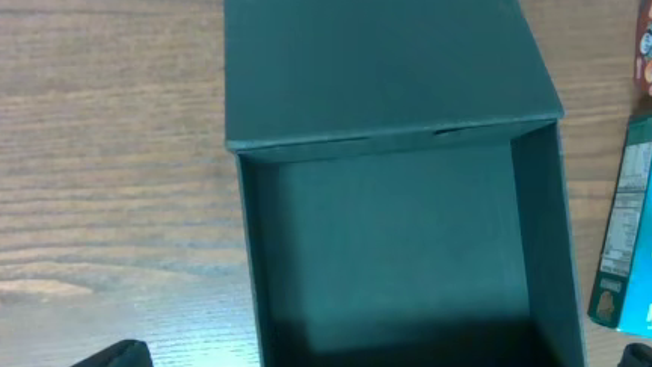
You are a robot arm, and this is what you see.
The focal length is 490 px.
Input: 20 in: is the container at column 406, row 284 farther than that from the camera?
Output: no
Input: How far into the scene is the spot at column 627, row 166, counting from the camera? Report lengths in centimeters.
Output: 35
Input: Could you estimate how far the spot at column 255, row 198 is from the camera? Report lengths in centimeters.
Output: 35
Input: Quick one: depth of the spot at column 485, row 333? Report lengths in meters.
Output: 0.36
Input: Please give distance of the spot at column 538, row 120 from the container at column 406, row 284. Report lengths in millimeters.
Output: 152
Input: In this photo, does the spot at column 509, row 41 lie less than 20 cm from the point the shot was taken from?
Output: no
